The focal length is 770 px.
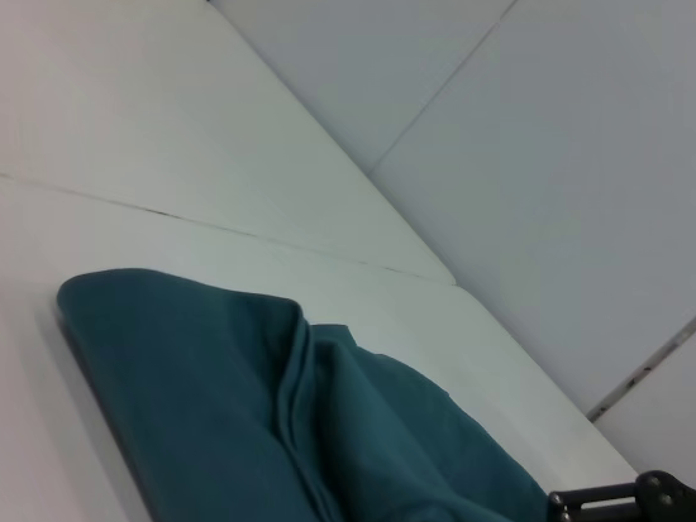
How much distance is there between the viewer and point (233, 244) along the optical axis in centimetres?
51.5

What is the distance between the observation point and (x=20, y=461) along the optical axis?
0.26 metres

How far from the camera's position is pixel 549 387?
30.98 inches

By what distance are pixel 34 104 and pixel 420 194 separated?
543 millimetres

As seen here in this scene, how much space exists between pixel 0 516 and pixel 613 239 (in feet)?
2.28

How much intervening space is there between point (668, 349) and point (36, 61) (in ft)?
2.05

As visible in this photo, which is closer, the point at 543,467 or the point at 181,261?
the point at 181,261

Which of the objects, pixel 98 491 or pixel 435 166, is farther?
pixel 435 166

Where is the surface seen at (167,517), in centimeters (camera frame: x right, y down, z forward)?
(-6.5, 9.3, 28.0)

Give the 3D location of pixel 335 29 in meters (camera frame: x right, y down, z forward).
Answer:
(-0.016, -0.308, 1.021)

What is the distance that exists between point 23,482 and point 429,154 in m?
0.74

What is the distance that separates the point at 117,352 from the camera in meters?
0.31

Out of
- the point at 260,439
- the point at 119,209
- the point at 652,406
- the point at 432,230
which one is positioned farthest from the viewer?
the point at 432,230

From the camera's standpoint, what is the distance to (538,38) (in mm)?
874

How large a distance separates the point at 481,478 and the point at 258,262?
0.654 ft

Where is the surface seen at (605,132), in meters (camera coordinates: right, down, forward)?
(0.271, -0.137, 0.824)

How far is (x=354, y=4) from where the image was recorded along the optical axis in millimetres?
1008

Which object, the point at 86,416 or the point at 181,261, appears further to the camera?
the point at 181,261

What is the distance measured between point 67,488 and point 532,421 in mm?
479

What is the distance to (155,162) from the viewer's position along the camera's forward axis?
0.53 m

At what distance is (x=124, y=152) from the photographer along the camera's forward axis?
508mm

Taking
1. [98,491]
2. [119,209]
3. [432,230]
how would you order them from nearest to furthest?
1. [98,491]
2. [119,209]
3. [432,230]

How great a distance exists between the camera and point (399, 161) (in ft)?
3.14
